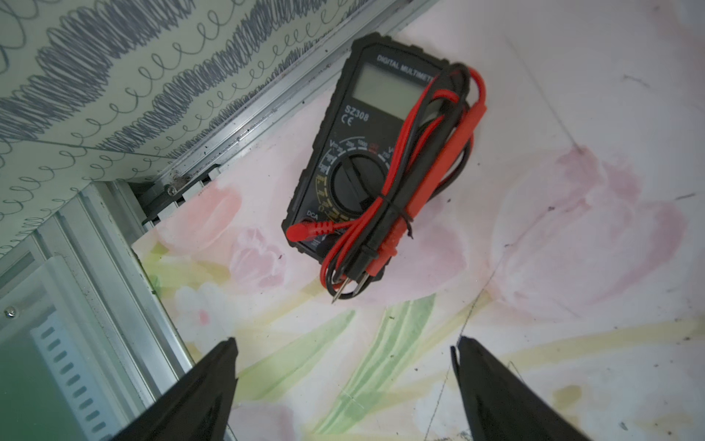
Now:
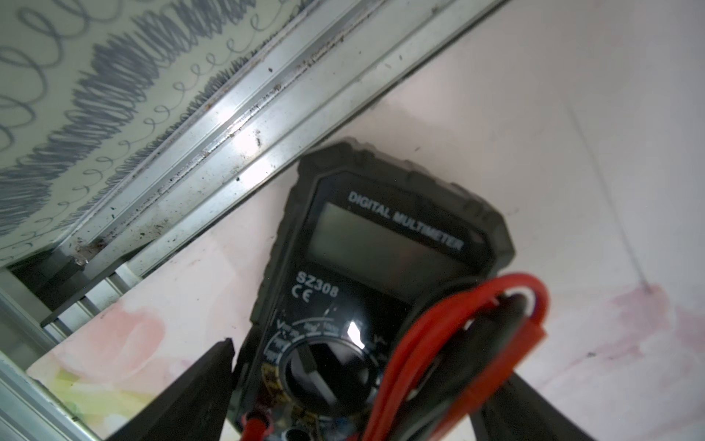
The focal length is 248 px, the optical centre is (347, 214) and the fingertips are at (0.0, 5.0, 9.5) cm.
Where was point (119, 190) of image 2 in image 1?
[213, 134]
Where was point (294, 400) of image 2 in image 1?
[334, 205]
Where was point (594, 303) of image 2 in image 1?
[544, 164]
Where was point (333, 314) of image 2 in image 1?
[365, 133]
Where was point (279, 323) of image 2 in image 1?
[331, 142]
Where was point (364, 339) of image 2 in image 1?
[383, 151]
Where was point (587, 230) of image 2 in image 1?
[529, 110]
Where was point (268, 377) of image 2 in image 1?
[319, 186]
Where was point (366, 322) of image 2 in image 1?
[384, 138]
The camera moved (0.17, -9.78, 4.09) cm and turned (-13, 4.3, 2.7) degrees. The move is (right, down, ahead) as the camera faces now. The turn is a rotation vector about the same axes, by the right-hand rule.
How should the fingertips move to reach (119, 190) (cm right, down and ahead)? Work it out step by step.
In image 1: (213, 134)
Lens distortion: small
Corrected for the turn = (213, 134) rotated by (13, -4.3, -2.7) degrees = (166, 68)
Parallax in y = 68 - 190 = -122 px
Pixels from centre = 68 - 214 = -146 px
Depth = (focal length * move down - pixels from centre * move ahead) / parallax = (248 * (-9.78) - (-146) * 4.09) / (-122) = (-2425.44 - (-597.14)) / (-122) = -1828.3 / (-122) = 15.0 cm
Right of the camera ≈ -13.8 cm
Down from the camera ≈ -1.3 cm
From the fingertips = (right, down, depth) - fingertips = (-13.8, -1.3, 15.0) - (0.0, 5.0, 9.5) = (-13.8, -6.3, 5.5) cm
If I closed now, would that point be between the fingertips? no
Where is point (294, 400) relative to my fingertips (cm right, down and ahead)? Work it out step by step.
In image 1: (334, 205)
Lens distortion: small
Corrected for the turn = (334, 205) rotated by (13, -4.3, -2.7) degrees = (313, 148)
Parallax in y = 148 - 400 = -252 px
Pixels from centre = 148 - 214 = -66 px
Depth = (focal length * move down - pixels from centre * move ahead) / parallax = (248 * (-9.78) - (-66) * 4.09) / (-252) = (-2425.44 - (-269.94)) / (-252) = -2155.5 / (-252) = 8.6 cm
Right of the camera ≈ -1.8 cm
Down from the camera ≈ 6.0 cm
From the fingertips = (right, down, depth) - fingertips = (-1.8, 6.0, 8.6) - (0.0, 5.0, 9.5) = (-1.8, 1.0, -0.9) cm
If I closed now, would that point be between the fingertips? yes
